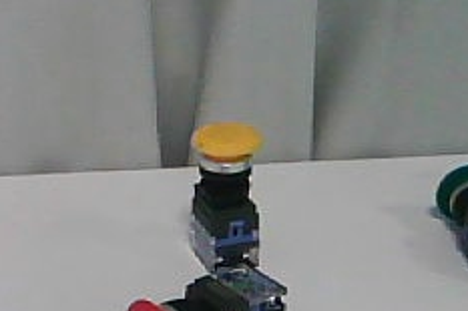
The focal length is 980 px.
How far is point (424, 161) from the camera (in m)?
0.675
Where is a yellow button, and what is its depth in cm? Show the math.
Location: (225, 141)
Edge pixels: (193, 142), (262, 142)
Size in the image = 262 - 193 = 69 px
Real size ≈ 3.6 cm
Depth = focal length × real size / size in the image = 980 × 3.6 / 69 = 51.1 cm
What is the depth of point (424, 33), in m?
0.640
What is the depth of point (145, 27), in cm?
63.4
